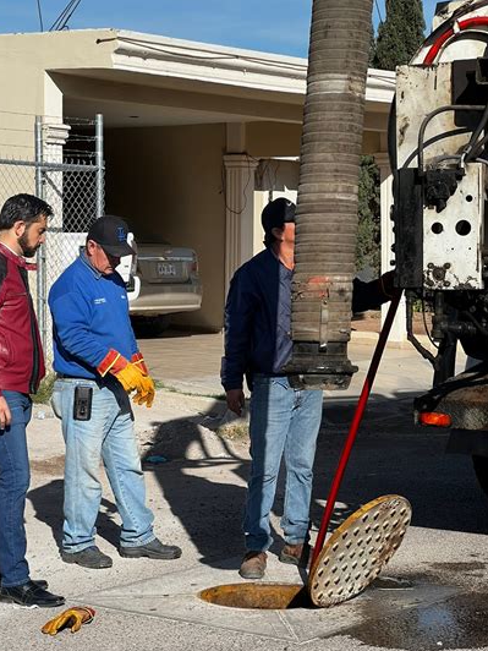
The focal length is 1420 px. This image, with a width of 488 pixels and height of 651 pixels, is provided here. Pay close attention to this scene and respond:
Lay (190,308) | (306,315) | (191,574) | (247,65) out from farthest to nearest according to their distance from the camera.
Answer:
(190,308)
(247,65)
(191,574)
(306,315)

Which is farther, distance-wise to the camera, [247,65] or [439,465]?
[247,65]

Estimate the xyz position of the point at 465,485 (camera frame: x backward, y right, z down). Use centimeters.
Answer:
(-1002, 156, 112)

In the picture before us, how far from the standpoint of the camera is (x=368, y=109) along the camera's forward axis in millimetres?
18661

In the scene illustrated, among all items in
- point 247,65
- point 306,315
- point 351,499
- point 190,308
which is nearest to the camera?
point 306,315

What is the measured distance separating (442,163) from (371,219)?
18848 mm

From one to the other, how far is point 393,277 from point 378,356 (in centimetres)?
48

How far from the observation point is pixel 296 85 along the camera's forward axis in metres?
16.5

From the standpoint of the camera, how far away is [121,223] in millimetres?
7619

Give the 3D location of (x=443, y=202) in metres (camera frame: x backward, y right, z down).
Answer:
(-7.18, 1.00, -0.62)

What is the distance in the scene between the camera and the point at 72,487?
7.55m

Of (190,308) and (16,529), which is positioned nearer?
(16,529)

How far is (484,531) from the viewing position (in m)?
8.56

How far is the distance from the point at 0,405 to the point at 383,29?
22473 millimetres

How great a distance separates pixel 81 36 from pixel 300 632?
895 cm

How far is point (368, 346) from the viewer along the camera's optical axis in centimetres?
1938

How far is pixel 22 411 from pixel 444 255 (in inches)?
88.6

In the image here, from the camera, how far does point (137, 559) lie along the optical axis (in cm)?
780

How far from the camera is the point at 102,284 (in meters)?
7.65

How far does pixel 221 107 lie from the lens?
17.1m

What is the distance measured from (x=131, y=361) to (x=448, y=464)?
3.93 meters

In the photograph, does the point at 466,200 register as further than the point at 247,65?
No

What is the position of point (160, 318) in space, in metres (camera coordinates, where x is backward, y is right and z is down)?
(-19.94, -1.17, -0.09)
